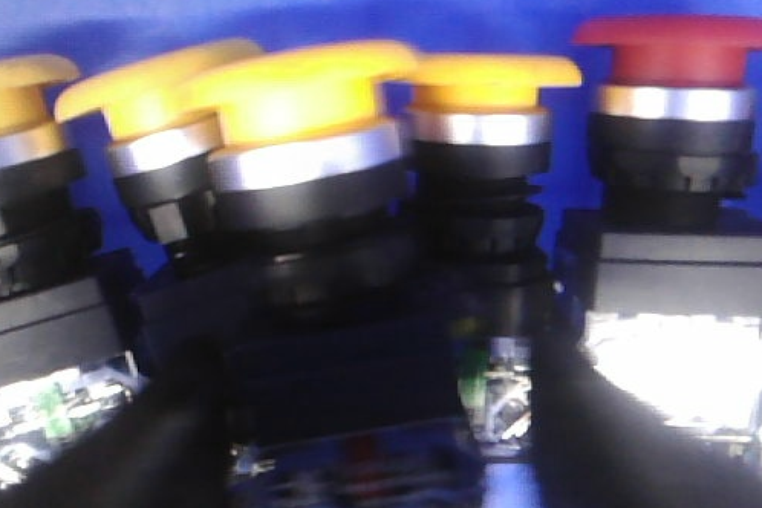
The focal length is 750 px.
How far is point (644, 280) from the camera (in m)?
0.134
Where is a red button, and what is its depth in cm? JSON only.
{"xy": [681, 51], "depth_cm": 12.8}
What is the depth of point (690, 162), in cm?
13.1
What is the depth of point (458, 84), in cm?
12.6
